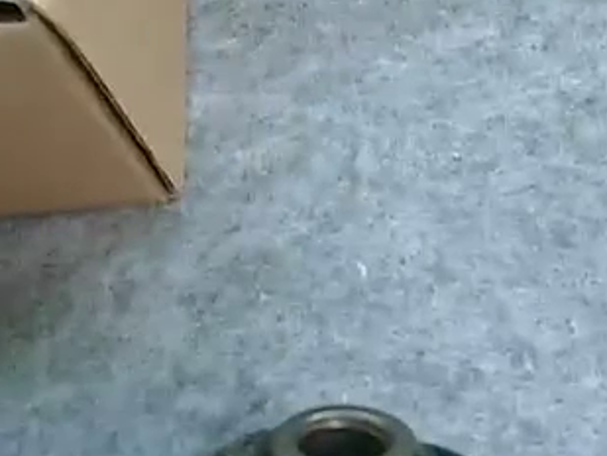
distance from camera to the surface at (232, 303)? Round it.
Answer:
8 in.
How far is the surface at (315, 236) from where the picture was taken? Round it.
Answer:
8 in.
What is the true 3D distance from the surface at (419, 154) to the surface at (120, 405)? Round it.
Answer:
3 in.
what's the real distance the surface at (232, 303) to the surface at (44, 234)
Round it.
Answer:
2 in.
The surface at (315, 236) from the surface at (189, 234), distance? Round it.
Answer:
1 in.
